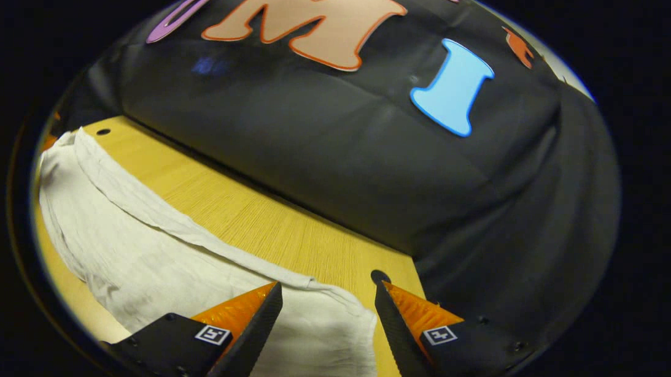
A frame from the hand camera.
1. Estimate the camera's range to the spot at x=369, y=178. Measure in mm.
Maybe 385 mm.
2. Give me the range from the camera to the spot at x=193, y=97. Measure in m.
0.30 m.
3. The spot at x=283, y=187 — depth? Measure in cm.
About 42 cm.
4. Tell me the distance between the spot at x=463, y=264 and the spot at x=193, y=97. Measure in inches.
~35 in
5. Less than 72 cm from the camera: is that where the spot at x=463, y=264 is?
yes
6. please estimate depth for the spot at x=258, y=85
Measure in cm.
Looks like 30 cm.
